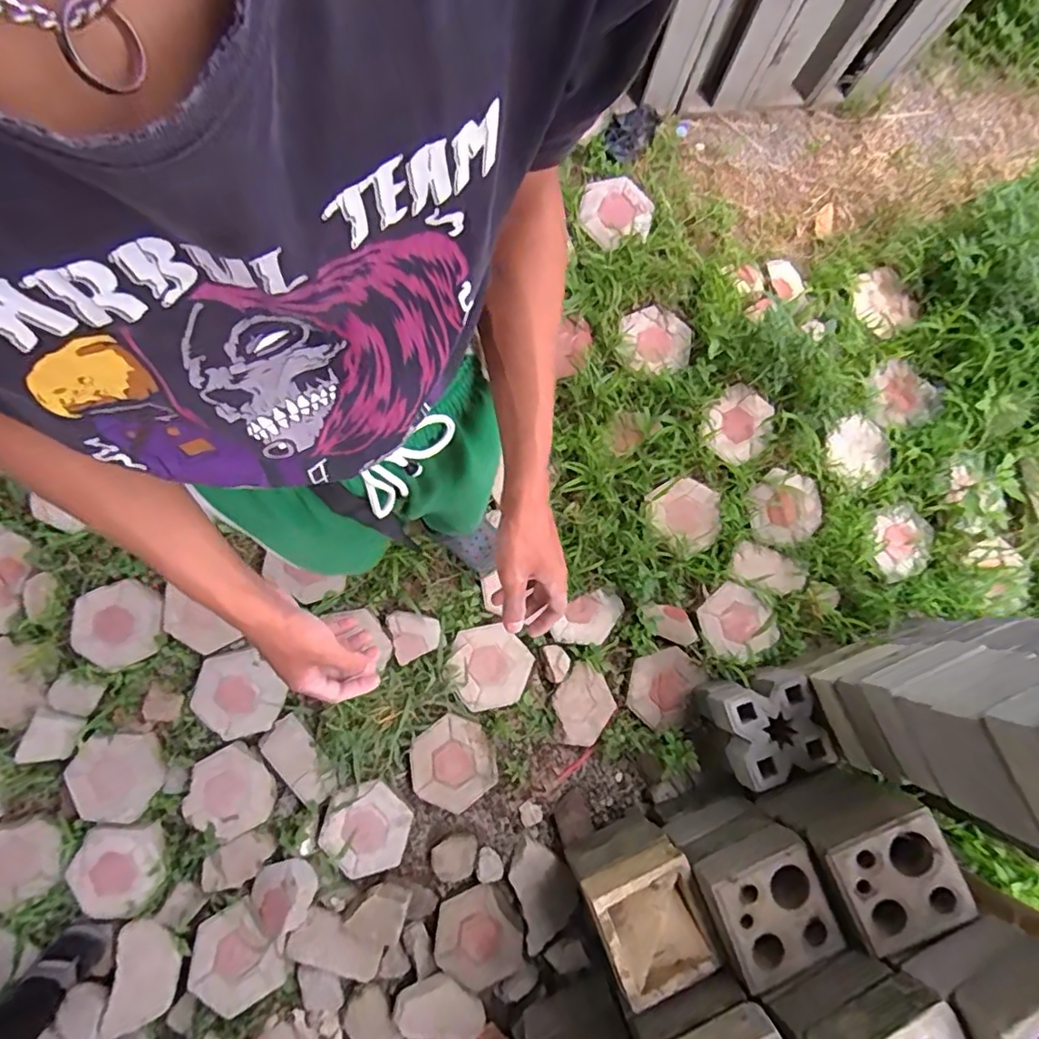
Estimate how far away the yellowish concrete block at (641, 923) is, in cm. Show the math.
Opposite edges: (624, 856), (678, 993)
Actual span ~ 28.2 cm
Span in pixels = sqrt((678 - 624)**2 + (993 - 856)**2) = 147 px
Focal length ~ 580 px
Depth = focal length * actual span / span in pixels = 580 * 28.2 / 147 = 111.3 cm
